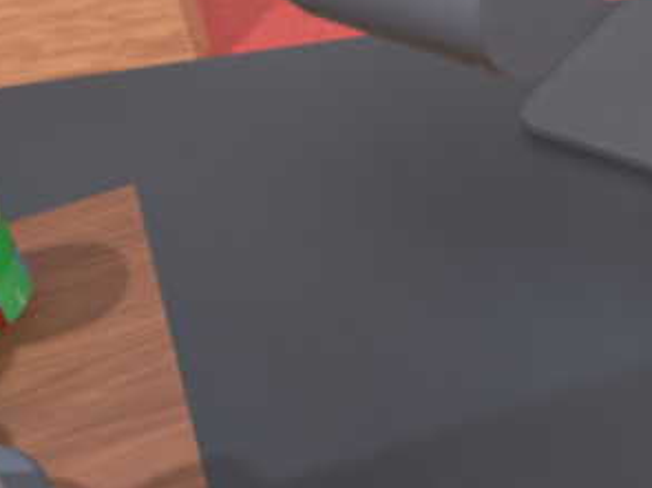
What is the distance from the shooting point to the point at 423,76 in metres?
0.835

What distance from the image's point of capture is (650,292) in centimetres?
64.4

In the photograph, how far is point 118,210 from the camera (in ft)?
2.565

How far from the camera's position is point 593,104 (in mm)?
760
